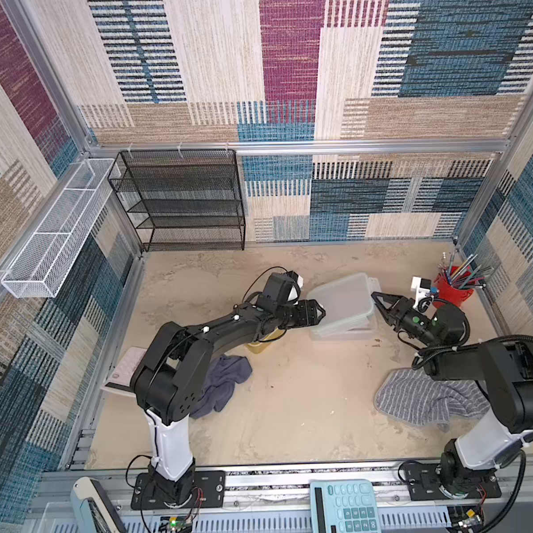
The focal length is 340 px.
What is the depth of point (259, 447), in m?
0.804
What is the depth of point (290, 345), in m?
0.965
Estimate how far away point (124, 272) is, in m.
1.191
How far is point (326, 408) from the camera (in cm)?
86.1
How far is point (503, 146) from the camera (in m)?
0.964
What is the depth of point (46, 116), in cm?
81.3
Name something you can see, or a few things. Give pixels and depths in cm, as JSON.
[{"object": "aluminium front rail", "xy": [421, 486], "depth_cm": 74.5}, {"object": "pens in red cup", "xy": [462, 275], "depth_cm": 100.1}, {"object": "teal calculator", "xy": [336, 505], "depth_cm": 71.0}, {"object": "black wire mesh shelf", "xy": [173, 198], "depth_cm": 111.1}, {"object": "white handheld device", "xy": [92, 512], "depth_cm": 70.1}, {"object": "white wire mesh basket", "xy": [44, 259], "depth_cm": 73.4}]
